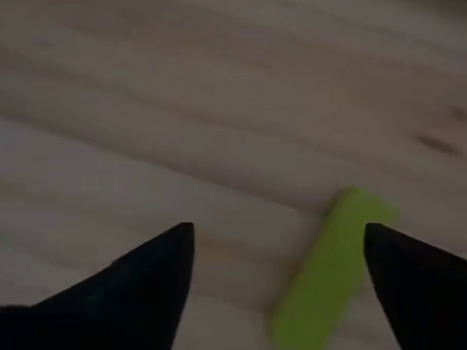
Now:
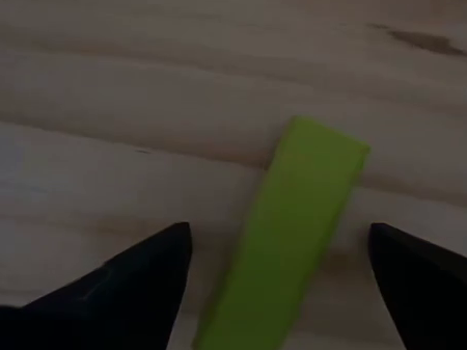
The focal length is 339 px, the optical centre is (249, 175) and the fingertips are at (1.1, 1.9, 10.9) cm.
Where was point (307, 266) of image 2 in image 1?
[349, 285]
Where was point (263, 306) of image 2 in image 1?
[316, 308]
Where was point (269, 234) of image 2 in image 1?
[325, 261]
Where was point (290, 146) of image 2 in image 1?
[345, 205]
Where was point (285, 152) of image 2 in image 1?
[343, 209]
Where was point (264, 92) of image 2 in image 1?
[327, 165]
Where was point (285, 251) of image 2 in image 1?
[335, 274]
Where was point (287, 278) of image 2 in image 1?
[335, 291]
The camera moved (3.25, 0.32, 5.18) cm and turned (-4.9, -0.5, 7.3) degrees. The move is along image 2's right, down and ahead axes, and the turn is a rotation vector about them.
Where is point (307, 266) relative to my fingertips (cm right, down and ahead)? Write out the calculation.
In image 1: (349, 285)
Lens distortion: small
Corrected for the turn = (349, 285) rotated by (4.9, 0.5, -7.3) degrees = (361, 241)
Disparity in x = 361 - 307 = 54 px
Pixels from centre = 361 - 249 = 112 px
Depth = (focal length × move right - pixels from centre × move ahead) / disparity = (339 × 3.25 - 112 × 5.18) / 54 = (1101.75 - 580.16) / 54 = 521.59 / 54 = 9.7 cm
Right of the camera = (x - centre x) × depth / focal length = (307 - 249) × 9.7 / 339 = 1.7 cm
Down from the camera = (y - centre y) × depth / focal length = (266 - 175) × 9.7 / 339 = 2.6 cm
Offset = (right, down, depth) - fingertips = (1.7, 2.6, 9.7) - (1.1, 1.9, 10.9) = (0.6, 0.7, -1.2) cm
Between the fingers? yes
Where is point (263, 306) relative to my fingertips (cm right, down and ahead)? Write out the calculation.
In image 1: (316, 308)
Lens distortion: small
Corrected for the turn = (316, 308) rotated by (4.9, 0.5, -7.3) degrees = (331, 266)
Disparity in x = 331 - 263 = 68 px
Pixels from centre = 331 - 249 = 82 px
Depth = (focal length × move right - pixels from centre × move ahead) / disparity = (339 × 3.25 - 82 × 5.18) / 68 = (1101.75 - 424.76) / 68 = 676.99 / 68 = 10.0 cm
Right of the camera = (x - centre x) × depth / focal length = (263 - 249) × 10.0 / 339 = 0.4 cm
Down from the camera = (y - centre y) × depth / focal length = (306 - 175) × 10.0 / 339 = 3.9 cm
Offset = (right, down, depth) - fingertips = (0.4, 3.9, 10.0) - (1.1, 1.9, 10.9) = (-0.7, 2.0, -0.9) cm
Between the fingers? maybe
